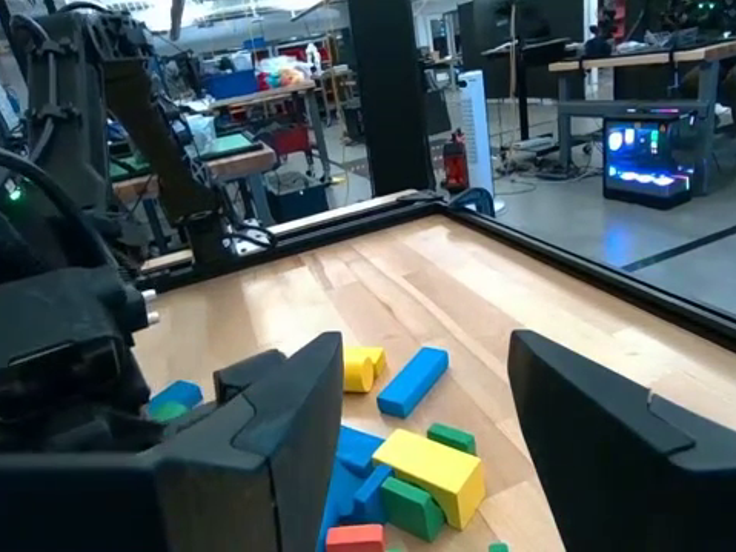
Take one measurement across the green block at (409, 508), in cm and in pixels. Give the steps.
Physical size ~ 3.7 cm
Edges: (381, 494), (441, 524)
Apparent size = sqrt((441 - 381)**2 + (524 - 494)**2) = 67 px
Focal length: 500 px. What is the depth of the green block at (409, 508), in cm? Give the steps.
Distance from the camera = focal length * physical size / apparent size = 500 * 3.7 / 67 = 27.6 cm
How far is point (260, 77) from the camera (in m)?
3.48
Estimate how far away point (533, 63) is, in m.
3.90
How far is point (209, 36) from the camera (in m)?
3.63
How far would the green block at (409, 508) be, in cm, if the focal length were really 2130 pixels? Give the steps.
Distance from the camera = focal length * physical size / apparent size = 2130 * 3.7 / 67 = 117.6 cm
